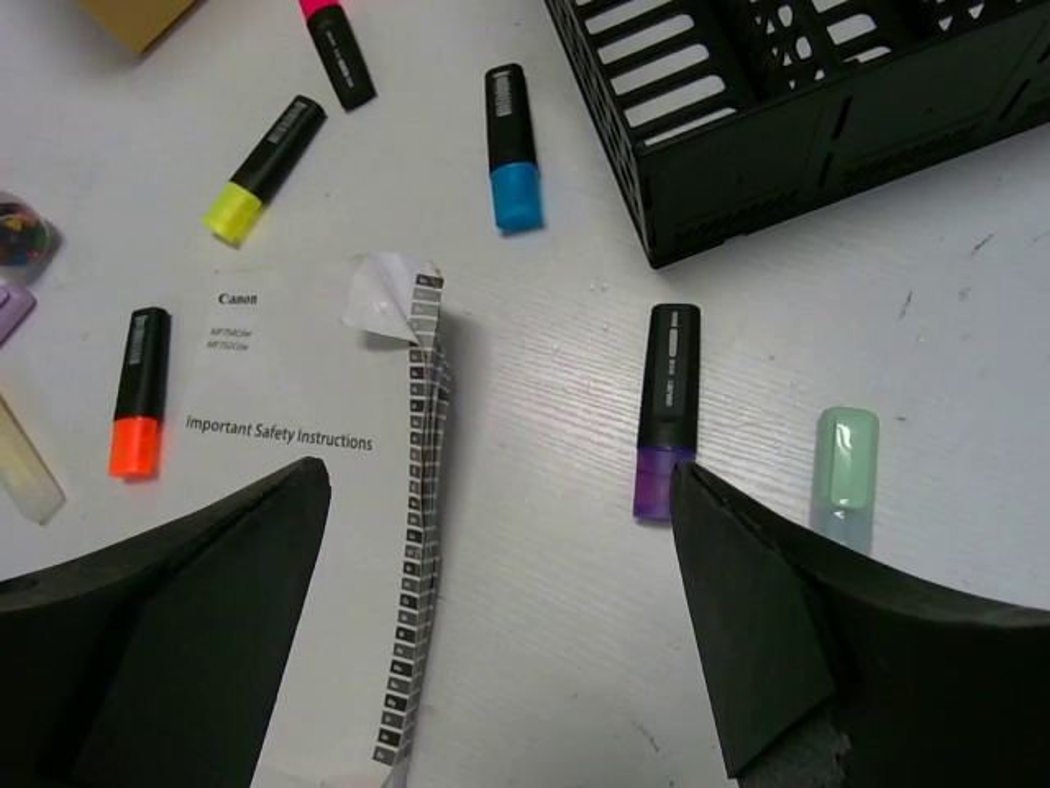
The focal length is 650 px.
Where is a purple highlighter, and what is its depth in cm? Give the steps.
Location: (668, 412)
Edges: (661, 523), (675, 305)
Apparent size = √((675 - 661)² + (523 - 305)²) = 218 px
Physical size ≈ 10.6 cm
Depth = focal length · physical size / apparent size = 650 · 10.6 / 218 = 31.6 cm
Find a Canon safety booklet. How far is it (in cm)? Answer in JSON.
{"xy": [281, 430], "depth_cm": 35.5}
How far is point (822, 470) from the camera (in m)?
0.285
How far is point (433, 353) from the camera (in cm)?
30.3
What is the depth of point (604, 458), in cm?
31.7
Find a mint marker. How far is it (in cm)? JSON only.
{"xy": [849, 468], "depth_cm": 27.7}
